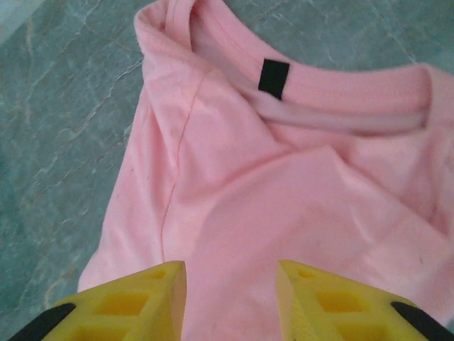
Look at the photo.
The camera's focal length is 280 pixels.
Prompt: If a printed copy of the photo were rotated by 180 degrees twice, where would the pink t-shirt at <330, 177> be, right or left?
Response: right

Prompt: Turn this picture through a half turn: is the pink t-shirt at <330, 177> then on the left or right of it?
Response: left

